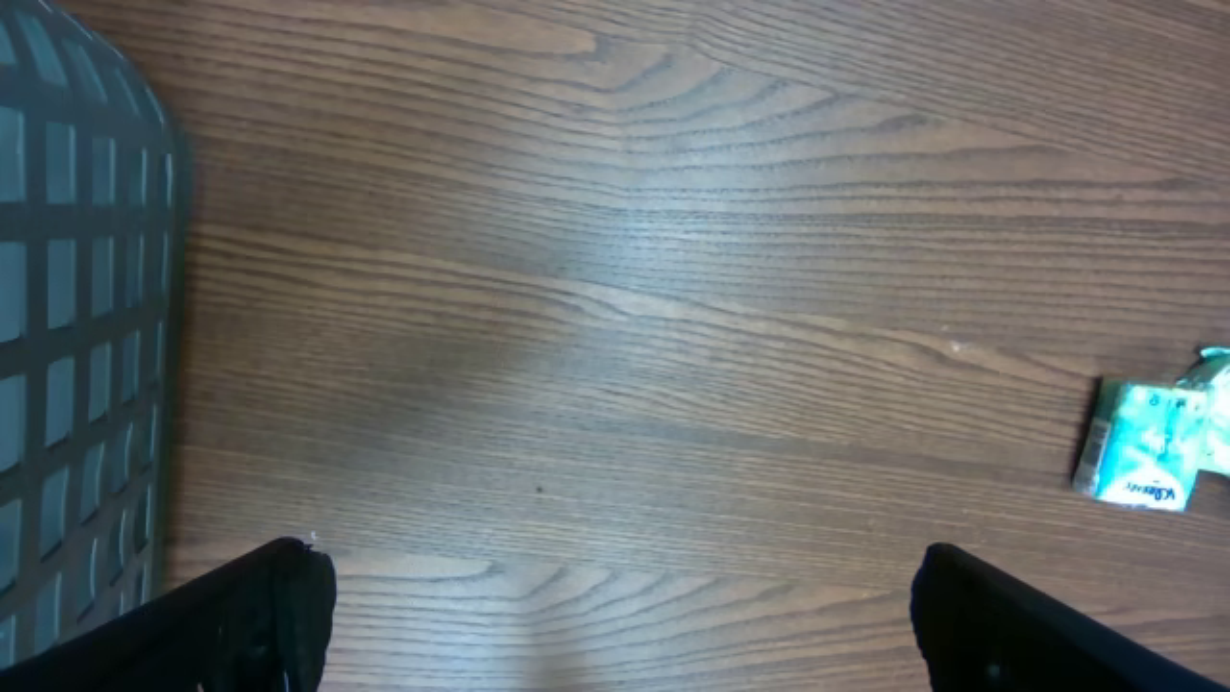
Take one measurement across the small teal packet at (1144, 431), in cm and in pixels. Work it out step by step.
True size ≈ 7.6 cm
Edges: (1132, 507), (1153, 385)
Size in the image = √((1153 - 1132)² + (507 - 385)²) = 124 px
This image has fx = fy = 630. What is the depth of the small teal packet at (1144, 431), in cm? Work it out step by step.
Depth = focal length · true size / size in the image = 630 · 7.6 / 124 = 38.6 cm
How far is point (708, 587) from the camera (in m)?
0.37
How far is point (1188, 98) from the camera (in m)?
0.36
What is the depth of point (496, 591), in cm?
35.4
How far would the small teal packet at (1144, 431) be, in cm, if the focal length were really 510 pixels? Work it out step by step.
Depth = focal length · true size / size in the image = 510 · 7.6 / 124 = 31.3 cm
